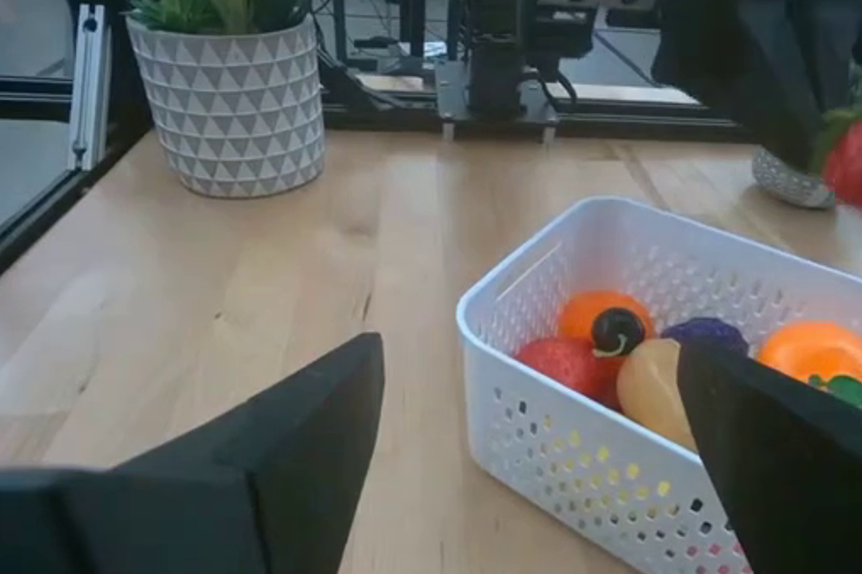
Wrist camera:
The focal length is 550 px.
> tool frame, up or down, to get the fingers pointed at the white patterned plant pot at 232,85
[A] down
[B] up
B
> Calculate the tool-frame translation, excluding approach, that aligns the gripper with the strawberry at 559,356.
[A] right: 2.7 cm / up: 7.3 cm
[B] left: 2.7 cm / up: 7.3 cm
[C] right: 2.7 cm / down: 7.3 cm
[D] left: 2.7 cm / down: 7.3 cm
C
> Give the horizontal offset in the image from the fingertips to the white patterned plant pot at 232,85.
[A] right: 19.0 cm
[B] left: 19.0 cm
B
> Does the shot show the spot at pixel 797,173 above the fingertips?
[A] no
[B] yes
B
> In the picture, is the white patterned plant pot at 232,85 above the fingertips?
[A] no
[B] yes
B
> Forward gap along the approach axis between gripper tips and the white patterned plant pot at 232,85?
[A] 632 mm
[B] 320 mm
B
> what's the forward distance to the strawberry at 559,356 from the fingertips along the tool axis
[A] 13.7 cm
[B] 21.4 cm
A
